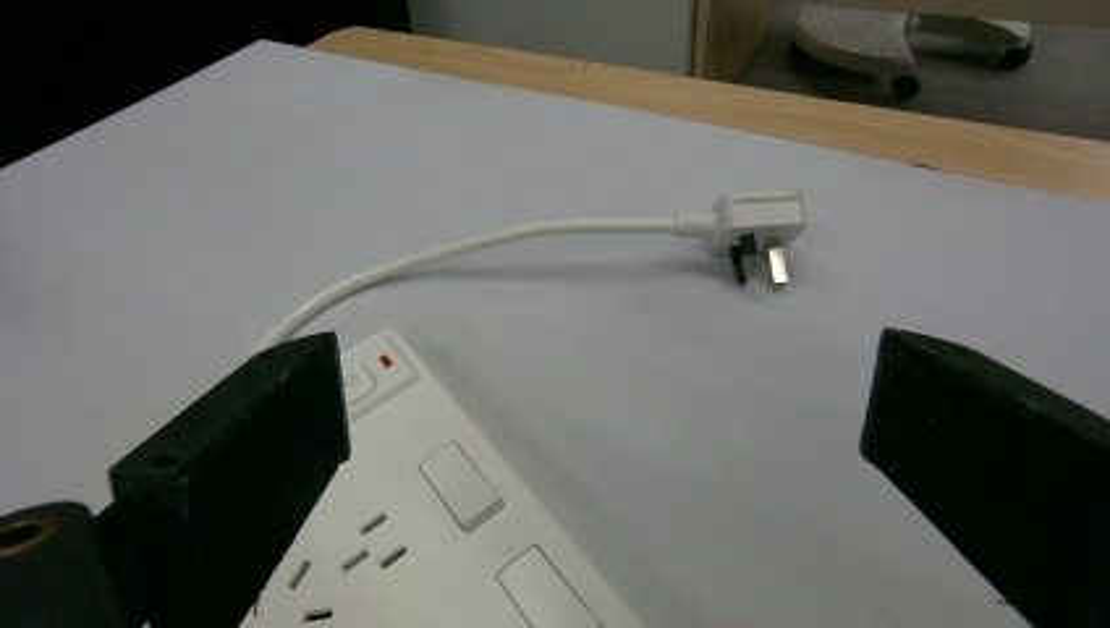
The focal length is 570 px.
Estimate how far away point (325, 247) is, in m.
0.299
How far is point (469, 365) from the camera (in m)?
0.235
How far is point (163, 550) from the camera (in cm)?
5.9
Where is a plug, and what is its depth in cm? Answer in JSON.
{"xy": [752, 223], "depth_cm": 23.1}
